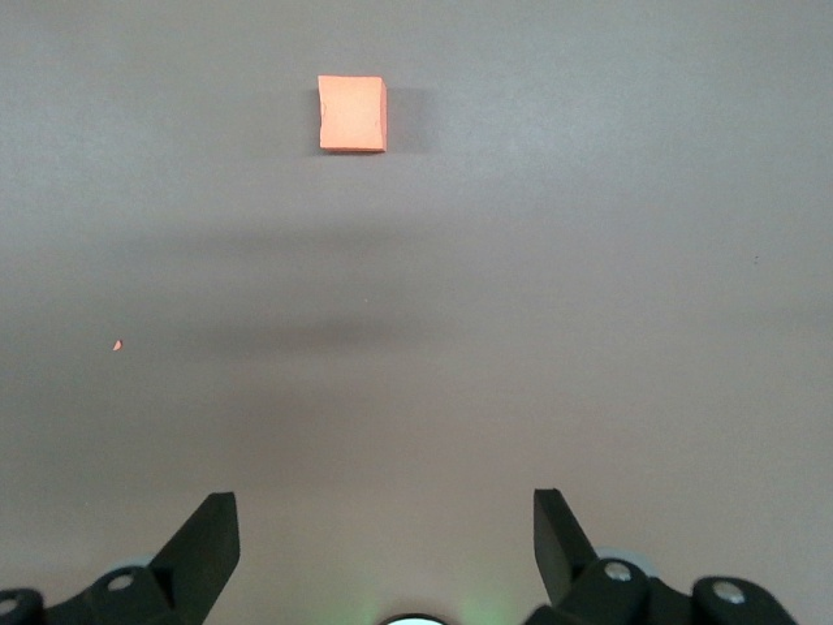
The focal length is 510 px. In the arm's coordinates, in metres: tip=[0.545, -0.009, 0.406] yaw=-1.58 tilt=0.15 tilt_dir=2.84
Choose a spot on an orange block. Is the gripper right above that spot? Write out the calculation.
Orange block: pixel (354, 100)
Going straight down, the gripper lands at: (422, 272)
Error right in the picture ≈ -0.061 m
Error up in the picture ≈ 0.171 m
Picture right, in the arm's axes = (cos(yaw), sin(yaw)) = (cos(-1.58), sin(-1.58)) = (-0.009, -1.000)
Picture up, in the arm's axes = (-sin(yaw), cos(yaw)) = (1.000, -0.009)
Move = error right × picture right + error up × picture up = -0.061 × (-0.009, -1.000) + 0.171 × (1.000, -0.009) = (0.172, 0.059) m
New position = tip + move = (0.545, -0.009) + (0.172, 0.059) = (0.717, 0.050) m
Distance to move = √(0.172² + 0.059²) = 0.182 m
Lined up (within 0.02 m)? 0.182 ≥ 0.02, so no
